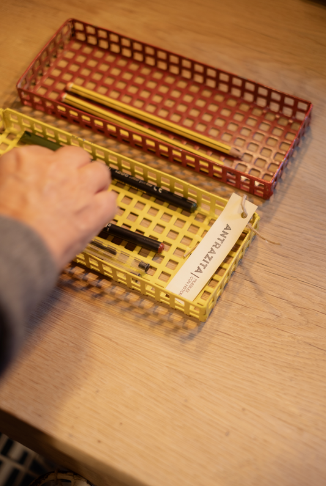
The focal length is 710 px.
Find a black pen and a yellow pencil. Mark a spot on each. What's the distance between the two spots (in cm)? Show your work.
Black pen: at (124, 178), depth ≈ 59.5 cm
Yellow pencil: at (153, 119), depth ≈ 62.8 cm
Difference in the image plane ≈ 6.0 cm
Depth difference = 62.8 − 59.5 = 3.3 cm
Distance = √(difference in the image plane² + depth difference²) = √(6.0² + 3.3²) = 6.8 cm
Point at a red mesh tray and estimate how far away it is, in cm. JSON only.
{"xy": [174, 102], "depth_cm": 65.2}
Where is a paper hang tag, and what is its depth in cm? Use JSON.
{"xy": [211, 250], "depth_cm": 56.3}
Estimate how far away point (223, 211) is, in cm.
57.6
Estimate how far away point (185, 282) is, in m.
0.553
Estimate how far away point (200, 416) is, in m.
0.521
